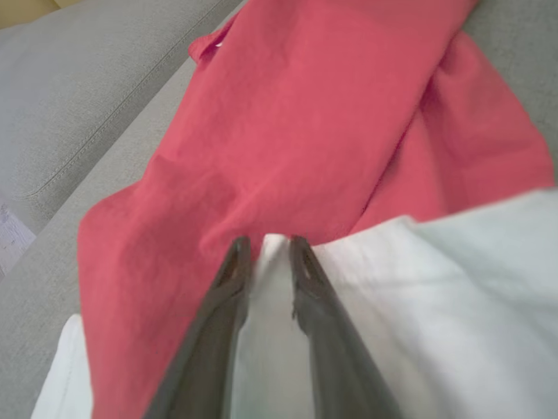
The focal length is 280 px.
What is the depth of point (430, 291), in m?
0.084
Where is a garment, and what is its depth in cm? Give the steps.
Position in the image: (350, 124)
Edges: (79, 272), (477, 49)
Size in the image = √((477 − 79)² + (272 − 49)²) = 456 px
True size ≈ 17.2 cm
Distance from the camera = focal length × true size ÷ size in the image = 280 × 17.2 ÷ 456 = 10.6 cm
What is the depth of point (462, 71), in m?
0.105
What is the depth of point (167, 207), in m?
0.107
